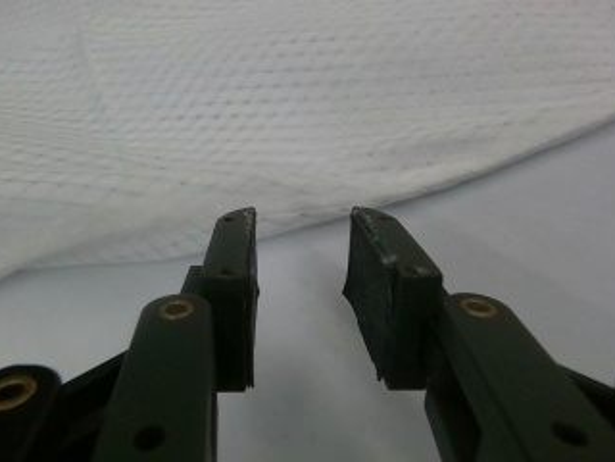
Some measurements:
Where along the depth axis is the surface at <590, 387>, counting from the camera? (Unit: cm) Digits only.
Answer:
6
I'd like the distance from the camera to the surface at <485, 218>. (Unit: cm) Digits only.
Answer:
13
For this image, determine the depth of the surface at <70, 251>. (Unit: cm) Digits only.
Answer:
14
How far does the surface at <275, 289> lie from the point of view of this shot? (Unit: cm) Digits only.
Answer:
14
Checking: how far is the surface at <592, 280> from my camera right now? (Unit: cm) Digits only.
Answer:
12
How far away does the surface at <387, 272> sit from the point where this was shot? (Unit: cm) Digits only.
Answer:
8
